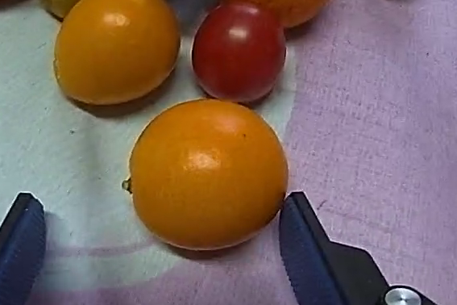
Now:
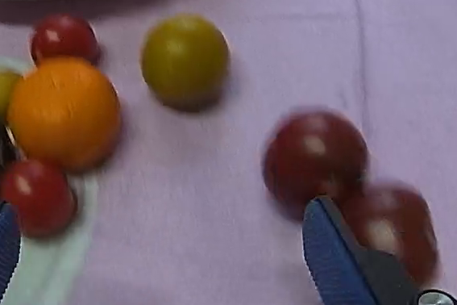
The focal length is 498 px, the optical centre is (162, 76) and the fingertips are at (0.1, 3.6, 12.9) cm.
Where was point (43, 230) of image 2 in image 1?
[254, 89]
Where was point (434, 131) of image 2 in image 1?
out of view
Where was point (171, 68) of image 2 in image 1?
out of view
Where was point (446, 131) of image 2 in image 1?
out of view
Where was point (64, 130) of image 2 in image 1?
out of view
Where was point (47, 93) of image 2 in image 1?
out of view
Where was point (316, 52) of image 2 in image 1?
out of view
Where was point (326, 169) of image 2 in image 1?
out of view
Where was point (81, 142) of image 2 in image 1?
out of view
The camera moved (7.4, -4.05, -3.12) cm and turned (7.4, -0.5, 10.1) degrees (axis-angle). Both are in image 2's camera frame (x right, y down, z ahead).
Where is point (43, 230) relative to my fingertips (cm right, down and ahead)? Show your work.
In image 1: (254, 89)
Lens distortion: noticeable, but triangulation still works here
Corrected for the turn = (254, 89) rotated by (-7.4, 0.5, -10.1) degrees = (266, 137)
Disparity in x = 266 - 43 = 223 px
Pixels from centre = 266 - 162 = 104 px
Depth = (focal length * move right - pixels from centre * move ahead) / disparity = (498 * 7.4 - 104 * (-3.12)) / 223 = (3685.2 - (-324.48)) / 223 = 4009.68 / 223 = 18.0 cm
Right of the camera ≈ -4.6 cm
Down from the camera ≈ 5.9 cm
Offset = (right, down, depth) - fingertips = (-4.6, 5.9, 18.0) - (0.1, 3.6, 12.9) = (-4.7, 2.3, 5.1) cm
Would the fingertips close on that exact spot? no
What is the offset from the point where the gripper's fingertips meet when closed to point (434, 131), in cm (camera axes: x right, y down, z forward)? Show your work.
In image 1: out of view, so can't triangulate
Depth ≈ 19.0 cm
Right of the camera ≈ 11.6 cm
Down from the camera ≈ 2.4 cm
Offset = (right, down, depth) - fingertips = (11.6, 2.4, 19.0) - (0.1, 3.6, 12.9) = (11.5, -1.2, 6.1) cm
Would the fingertips close on that exact spot? no
